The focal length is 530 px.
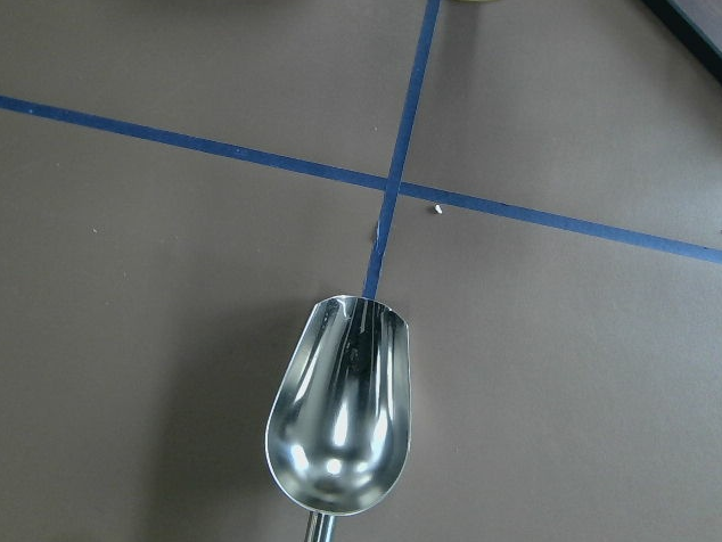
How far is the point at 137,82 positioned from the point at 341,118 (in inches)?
6.40

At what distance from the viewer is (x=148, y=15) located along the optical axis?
417 mm

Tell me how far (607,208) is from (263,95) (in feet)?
0.931

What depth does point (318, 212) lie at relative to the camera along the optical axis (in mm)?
408

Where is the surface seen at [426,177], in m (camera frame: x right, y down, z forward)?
(0.051, -0.073, 0.411)

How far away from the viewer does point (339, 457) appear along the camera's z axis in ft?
1.203

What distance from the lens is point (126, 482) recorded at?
0.391 metres

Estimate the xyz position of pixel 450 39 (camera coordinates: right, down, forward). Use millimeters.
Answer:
(71, -185, 419)

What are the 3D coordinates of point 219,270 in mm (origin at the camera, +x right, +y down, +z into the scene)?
(-109, 0, 403)

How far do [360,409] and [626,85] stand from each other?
12.90 inches

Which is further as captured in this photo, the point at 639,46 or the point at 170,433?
the point at 639,46

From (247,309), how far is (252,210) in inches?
3.01

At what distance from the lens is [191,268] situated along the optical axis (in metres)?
0.403

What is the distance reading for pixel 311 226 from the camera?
407 mm

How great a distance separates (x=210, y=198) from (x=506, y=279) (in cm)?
23.7

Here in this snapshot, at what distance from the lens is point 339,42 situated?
0.417 m

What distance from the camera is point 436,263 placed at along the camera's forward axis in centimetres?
40.6

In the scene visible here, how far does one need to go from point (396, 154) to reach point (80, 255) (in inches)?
10.06

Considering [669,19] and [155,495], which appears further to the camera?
[669,19]

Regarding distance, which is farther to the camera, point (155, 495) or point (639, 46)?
point (639, 46)

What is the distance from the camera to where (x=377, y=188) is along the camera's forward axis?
410 mm
